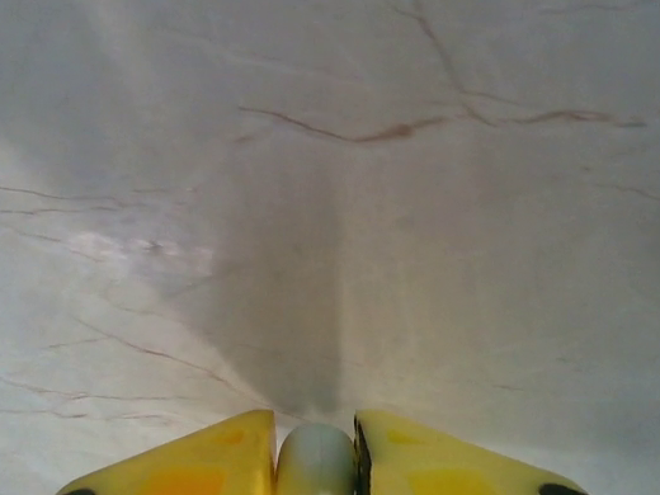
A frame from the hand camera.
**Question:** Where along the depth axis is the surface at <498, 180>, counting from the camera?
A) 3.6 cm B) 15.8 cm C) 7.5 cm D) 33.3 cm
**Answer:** C

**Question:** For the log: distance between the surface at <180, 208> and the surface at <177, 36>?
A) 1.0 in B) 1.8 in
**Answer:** A

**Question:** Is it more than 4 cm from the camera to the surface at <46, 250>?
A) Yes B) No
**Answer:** A

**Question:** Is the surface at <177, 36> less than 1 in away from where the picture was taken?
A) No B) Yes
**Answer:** A

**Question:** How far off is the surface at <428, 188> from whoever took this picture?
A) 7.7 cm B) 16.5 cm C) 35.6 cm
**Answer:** A

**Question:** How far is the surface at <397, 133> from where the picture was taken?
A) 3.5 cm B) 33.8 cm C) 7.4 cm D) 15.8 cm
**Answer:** C

